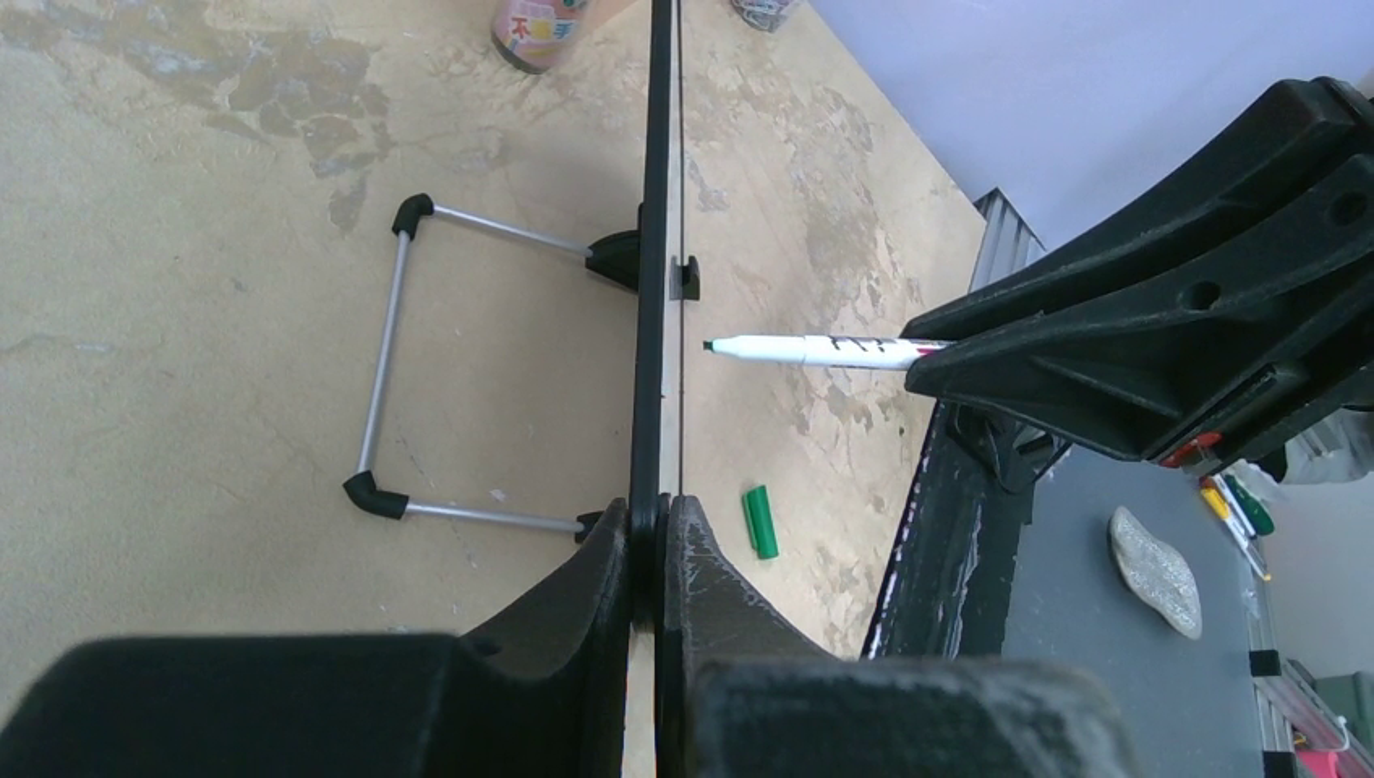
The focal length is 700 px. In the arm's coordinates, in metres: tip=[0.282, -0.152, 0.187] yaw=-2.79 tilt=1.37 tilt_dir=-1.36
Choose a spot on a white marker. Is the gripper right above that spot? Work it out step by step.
White marker: pixel (794, 349)
Spot straight below the gripper: (426, 631)
Offset right in the picture ≈ 0.058 m
Offset up in the picture ≈ 0.069 m
Picture right, in the arm's axes = (cos(yaw), sin(yaw)) = (cos(-2.79), sin(-2.79)) = (-0.939, -0.344)
Picture up, in the arm's axes = (-sin(yaw), cos(yaw)) = (0.344, -0.939)
Move = offset right * picture right + offset up * picture up = 0.058 * (-0.939, -0.344) + 0.069 * (0.344, -0.939) = (-0.031, -0.085) m
Goal = tip + move = (0.282, -0.152) + (-0.031, -0.085) = (0.251, -0.237) m
Length of the move = sqrt((-0.031)^2 + (-0.085)^2) = 0.090 m
Lined up (within 0.02 m)? 0.090 >= 0.02, so no
